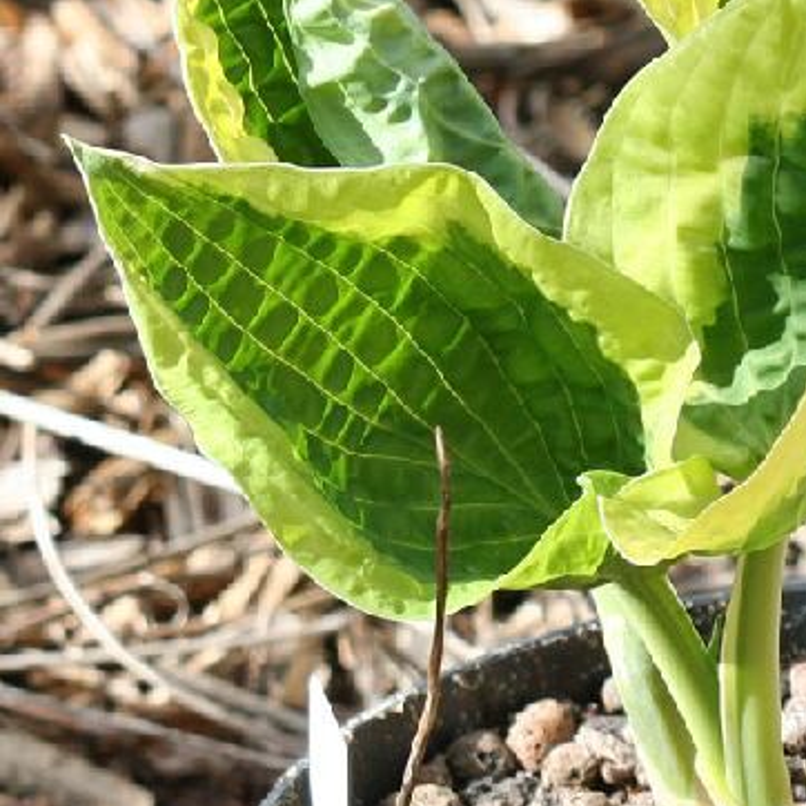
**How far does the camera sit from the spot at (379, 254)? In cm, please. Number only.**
60.0

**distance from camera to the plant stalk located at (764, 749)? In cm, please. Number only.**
64.8

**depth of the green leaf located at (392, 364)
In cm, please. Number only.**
61.5

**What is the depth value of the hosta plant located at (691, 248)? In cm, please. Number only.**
61.3

